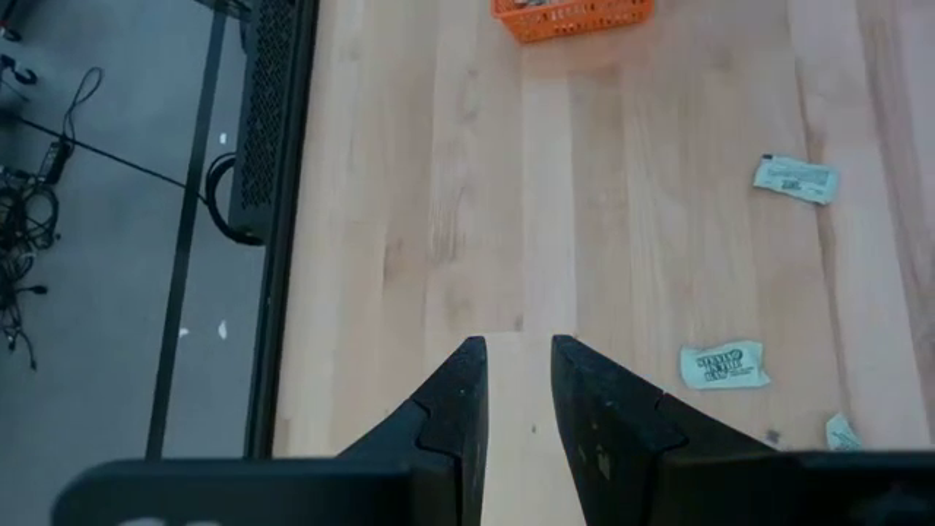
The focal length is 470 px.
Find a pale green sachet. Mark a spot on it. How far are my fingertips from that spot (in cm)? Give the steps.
Where the fingertips would meet: at (515, 349), depth ≈ 11.0 cm
Pale green sachet: at (719, 367), depth ≈ 36.3 cm
Forward = object depth - fingertip depth = 36.3 - 11.0 = 25.3 cm
Right of the fingertips ≈ 18.2 cm
Down from the fingertips ≈ 5.9 cm
Straight-line distance = sqrt(forward^2 + right^2 + down^2) = sqrt(25.3^2 + 18.2^2 + 5.9^2) = 31.7 cm
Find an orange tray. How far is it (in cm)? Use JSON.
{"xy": [536, 27], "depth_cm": 44.6}
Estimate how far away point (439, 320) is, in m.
0.44
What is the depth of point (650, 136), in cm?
42.1
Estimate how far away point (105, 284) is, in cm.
179.7
